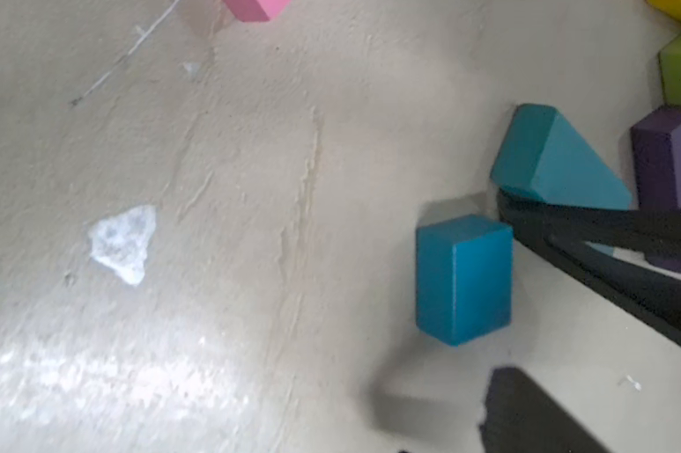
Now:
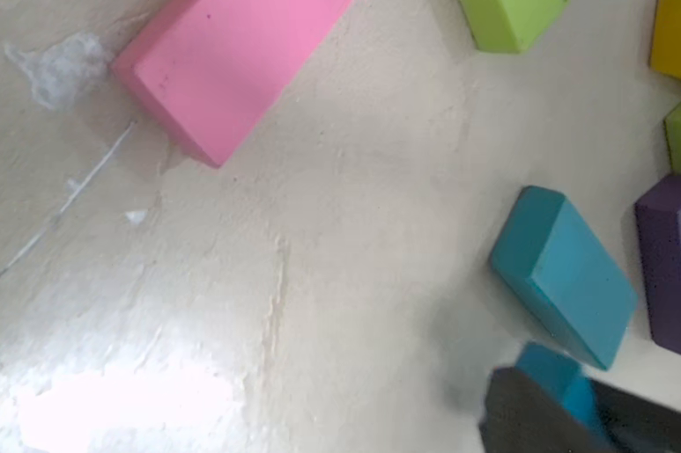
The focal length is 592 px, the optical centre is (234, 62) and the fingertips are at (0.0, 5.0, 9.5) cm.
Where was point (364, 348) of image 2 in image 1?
[386, 223]
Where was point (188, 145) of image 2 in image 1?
[241, 2]
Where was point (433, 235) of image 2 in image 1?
[449, 129]
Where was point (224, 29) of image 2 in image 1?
out of view
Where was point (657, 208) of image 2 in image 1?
[652, 130]
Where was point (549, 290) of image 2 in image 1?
[548, 198]
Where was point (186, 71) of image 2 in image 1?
out of view
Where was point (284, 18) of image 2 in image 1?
out of view
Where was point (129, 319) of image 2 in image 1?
[184, 161]
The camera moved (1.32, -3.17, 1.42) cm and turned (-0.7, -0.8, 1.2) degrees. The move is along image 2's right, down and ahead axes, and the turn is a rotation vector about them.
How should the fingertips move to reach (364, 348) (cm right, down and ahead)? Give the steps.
Same point in image 1: (386, 223)
Lens distortion: small
With the camera's turn undone = (386, 223) rotated by (0.7, 0.8, -1.2) degrees = (398, 213)
Disparity in y = 213 − 348 = -135 px
Pixels from centre = 213 − 62 = 151 px
Depth = (focal length × move down − pixels from centre × move ahead) ÷ disparity = (592 × (-3.17) − 151 × 1.42) ÷ (-135) = (-1876.64 − 214.42) ÷ (-135) = -2091.06 ÷ (-135) = 15.5 cm
Right of the camera ≈ 3.4 cm
Down from the camera ≈ 7.1 cm
Offset = (right, down, depth) − fingertips = (3.4, 7.1, 15.5) − (0.0, 5.0, 9.5) = (3.4, 2.1, 6.0) cm
Would the fingertips close on that exact spot? no
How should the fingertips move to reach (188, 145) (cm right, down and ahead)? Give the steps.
Same point in image 1: (241, 2)
Lens distortion: small
With the camera's turn undone = (241, 2) rotated by (0.7, 0.8, -1.2) degrees = (248, -6)
Disparity in y = -6 − 145 = -151 px
Pixels from centre = -6 − 62 = -68 px
Depth = (focal length × move down − pixels from centre × move ahead) ÷ disparity = (592 × (-3.17) − (-68) × 1.42) ÷ (-151) = (-1876.64 − (-96.56)) ÷ (-151) = -1780.08 ÷ (-151) = 11.8 cm
Right of the camera ≈ -0.9 cm
Down from the camera ≈ 1.5 cm
Offset = (right, down, depth) − fingertips = (-0.9, 1.5, 11.8) − (0.0, 5.0, 9.5) = (-0.9, -3.5, 2.3) cm
Would the fingertips close on that exact spot? no
